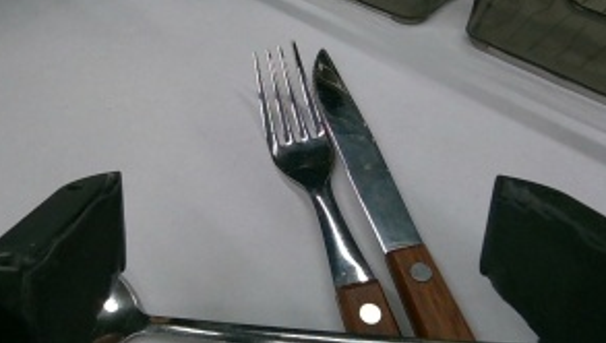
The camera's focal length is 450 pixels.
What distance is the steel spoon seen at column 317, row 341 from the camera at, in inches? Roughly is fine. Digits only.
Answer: 5
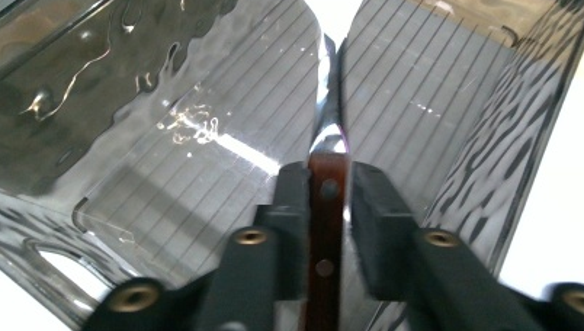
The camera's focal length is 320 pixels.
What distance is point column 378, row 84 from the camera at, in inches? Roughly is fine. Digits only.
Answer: 8
